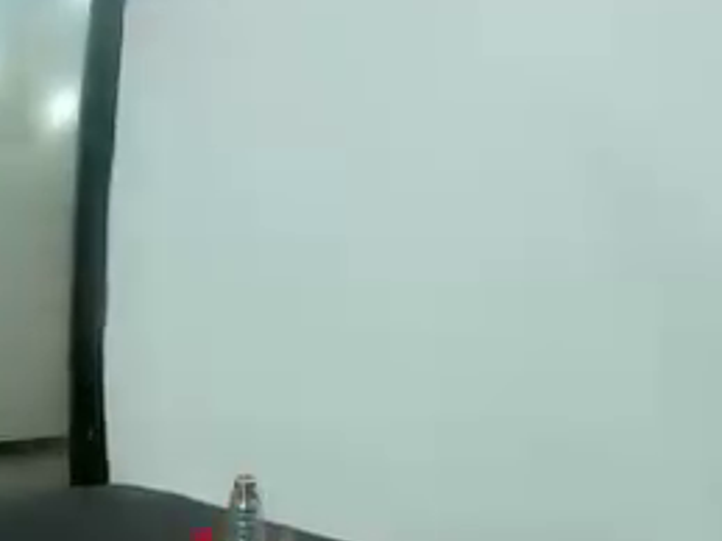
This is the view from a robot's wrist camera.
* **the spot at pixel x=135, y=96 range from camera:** 97.2 cm
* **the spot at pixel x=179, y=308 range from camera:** 85.1 cm
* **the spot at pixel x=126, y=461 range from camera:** 89.1 cm
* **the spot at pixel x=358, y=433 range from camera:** 67.4 cm
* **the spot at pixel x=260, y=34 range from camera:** 82.5 cm
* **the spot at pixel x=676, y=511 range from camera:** 48.2 cm
